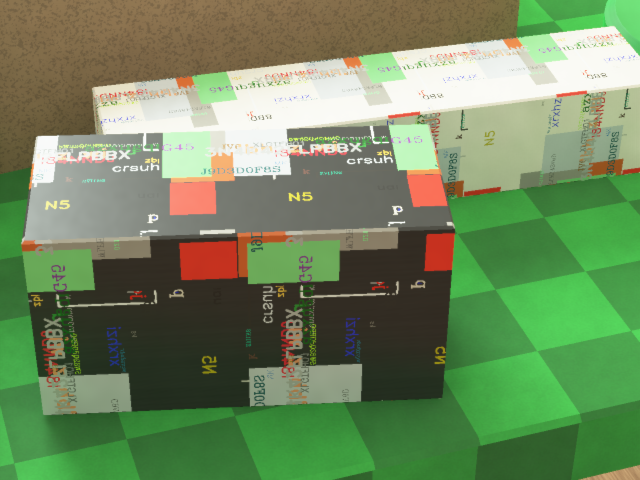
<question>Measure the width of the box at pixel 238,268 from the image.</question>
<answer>8.8cm</answer>
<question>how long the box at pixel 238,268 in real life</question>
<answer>12.6cm</answer>
